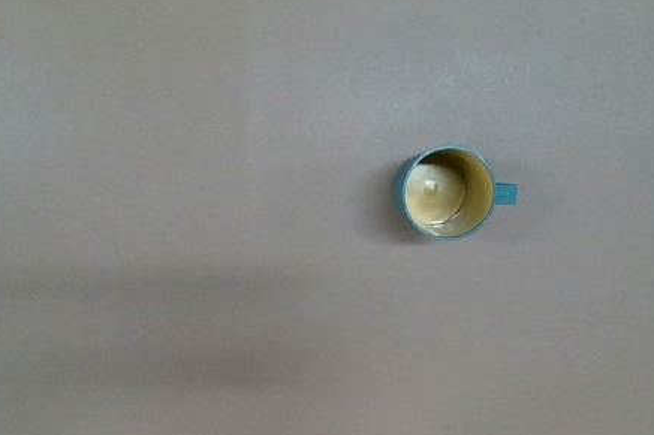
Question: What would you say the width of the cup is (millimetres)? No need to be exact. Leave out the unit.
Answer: 100

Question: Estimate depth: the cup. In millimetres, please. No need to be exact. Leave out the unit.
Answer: 596

